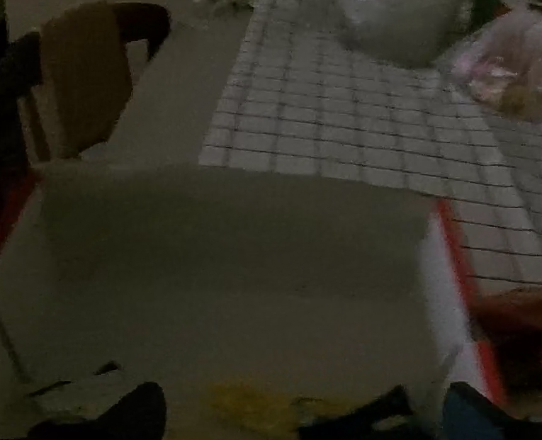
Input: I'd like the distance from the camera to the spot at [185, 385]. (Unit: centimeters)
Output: About 33.5 cm
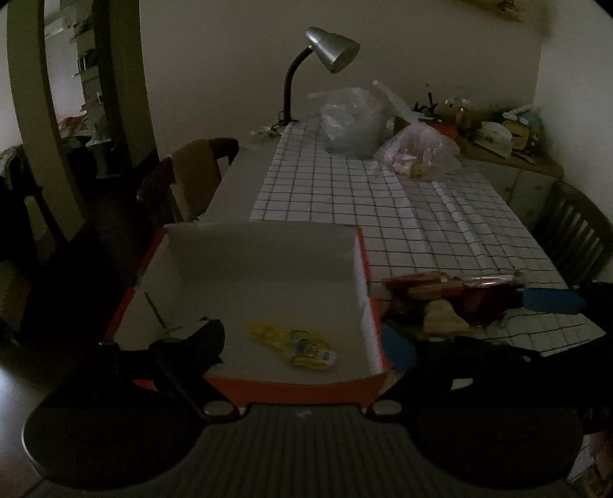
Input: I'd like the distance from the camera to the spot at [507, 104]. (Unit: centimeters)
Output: About 99.2 cm
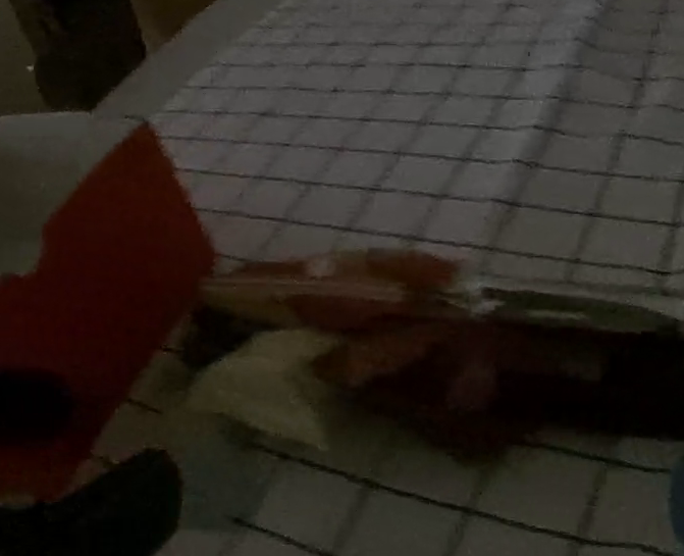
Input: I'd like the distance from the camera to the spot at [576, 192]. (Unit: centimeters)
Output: About 42.9 cm
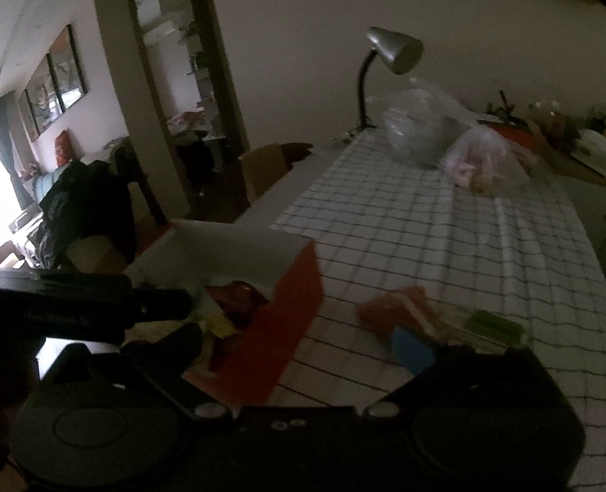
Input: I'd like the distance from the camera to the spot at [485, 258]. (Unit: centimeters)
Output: About 42.4 cm
